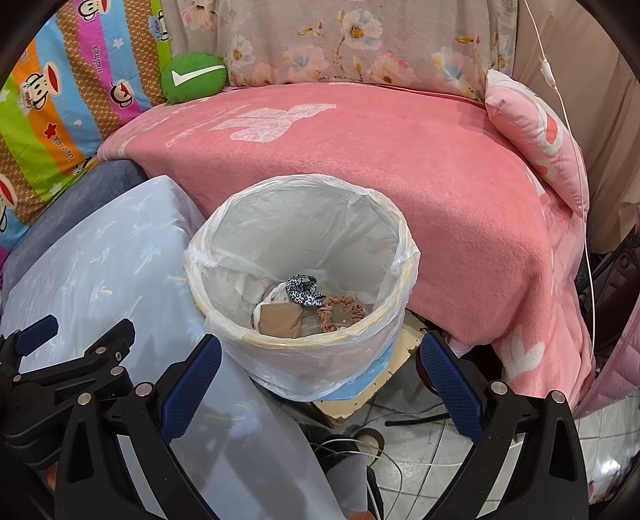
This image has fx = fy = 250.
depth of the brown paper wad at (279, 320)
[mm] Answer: Roughly 366 millimetres from the viewpoint.
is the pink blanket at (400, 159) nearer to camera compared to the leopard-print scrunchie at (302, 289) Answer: yes
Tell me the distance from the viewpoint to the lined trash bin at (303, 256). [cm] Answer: 42.1 centimetres.
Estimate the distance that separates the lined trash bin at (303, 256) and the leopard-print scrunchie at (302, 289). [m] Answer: Somewhere around 0.058 metres.
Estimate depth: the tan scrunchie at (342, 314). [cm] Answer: Close to 37.2 centimetres.
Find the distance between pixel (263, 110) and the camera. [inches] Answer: Close to 20.5 inches.
